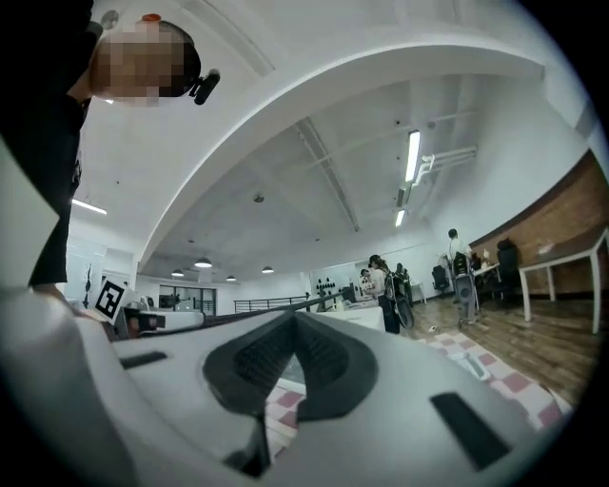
Depth of the surface at x=267, y=161 from the viewer? (Unit: m) Just the number. 2.51
Please report the distance between the lens and the surface at x=266, y=154. (Unit: m) Just the number. 2.37
how far the surface at x=267, y=161 from the surface at x=366, y=192
(Unit: m) Just the number. 2.77
